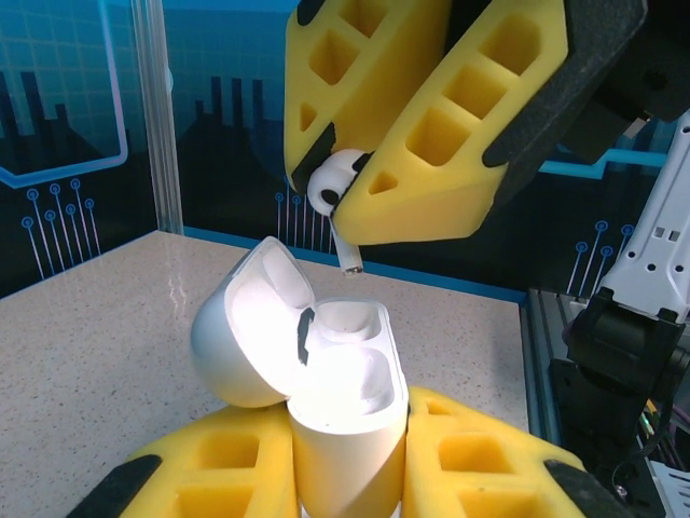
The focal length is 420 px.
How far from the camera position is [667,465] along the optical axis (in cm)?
39.9

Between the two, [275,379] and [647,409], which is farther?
[647,409]

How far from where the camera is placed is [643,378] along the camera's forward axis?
0.347 metres

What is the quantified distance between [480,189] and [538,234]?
0.666 m

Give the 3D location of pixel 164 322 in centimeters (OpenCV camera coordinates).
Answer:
(-24.2, 8.5, 56.1)

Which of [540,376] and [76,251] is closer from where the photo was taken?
[540,376]

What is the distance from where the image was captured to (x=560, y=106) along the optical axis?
0.078 meters

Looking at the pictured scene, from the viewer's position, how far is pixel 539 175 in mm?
651

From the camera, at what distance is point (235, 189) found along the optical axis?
2.751 ft

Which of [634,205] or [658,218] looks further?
[634,205]

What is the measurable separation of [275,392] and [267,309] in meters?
0.019

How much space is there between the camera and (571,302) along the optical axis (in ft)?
2.228

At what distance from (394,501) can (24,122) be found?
2.455 ft

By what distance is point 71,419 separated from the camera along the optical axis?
401 millimetres

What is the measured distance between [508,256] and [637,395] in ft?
1.162

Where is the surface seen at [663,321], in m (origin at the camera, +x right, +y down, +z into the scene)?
(0.260, 0.051, 0.338)

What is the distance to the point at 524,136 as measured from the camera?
79mm
